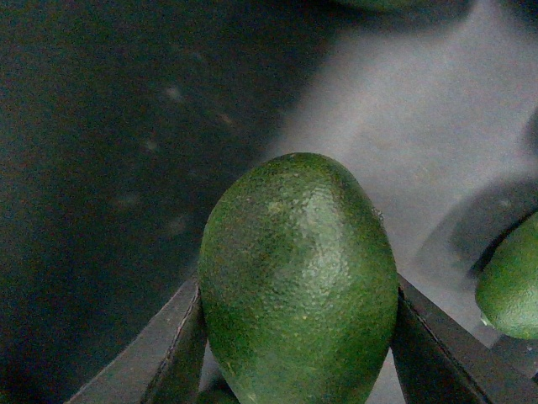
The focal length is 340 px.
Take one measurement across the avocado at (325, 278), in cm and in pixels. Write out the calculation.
Physical size ≈ 5.0 cm
Edges: (198, 278), (397, 278)
Apparent size = 397 - 198 = 199 px
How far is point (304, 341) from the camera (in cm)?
7.5
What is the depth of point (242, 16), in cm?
20.2
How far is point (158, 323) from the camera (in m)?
0.074
